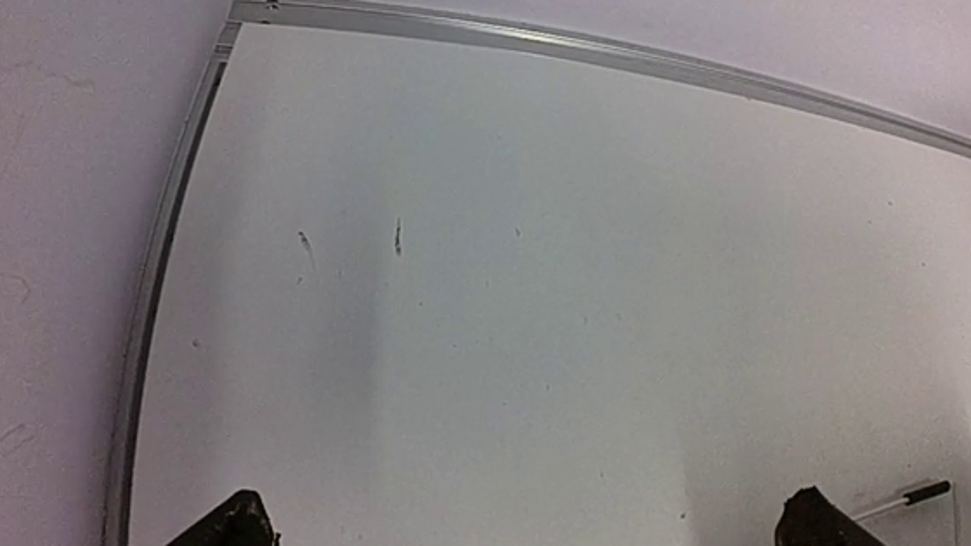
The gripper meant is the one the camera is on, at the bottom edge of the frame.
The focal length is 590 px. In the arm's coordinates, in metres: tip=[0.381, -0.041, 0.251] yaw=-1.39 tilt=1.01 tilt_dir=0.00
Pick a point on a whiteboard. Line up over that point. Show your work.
Whiteboard: pixel (524, 325)
Where the gripper would land: (412, 535)
Error right in the image ≈ 0.065 m
Error up in the image ≈ 0.137 m
Image right, in the arm's axes = (cos(yaw), sin(yaw)) = (cos(-1.39), sin(-1.39)) = (0.180, -0.984)
Image up, in the arm's axes = (-sin(yaw), cos(yaw)) = (0.984, 0.180)
Move = error right * image right + error up * image up = 0.065 * (0.180, -0.984) + 0.137 * (0.984, 0.180) = (0.147, -0.039) m
New position = tip + move = (0.381, -0.041) + (0.147, -0.039) = (0.528, -0.080) m
Length of the move = sqrt(0.147^2 + (-0.039)^2) = 0.152 m
Lined up already (within 0.02 m)? 0.152 >= 0.02, so no
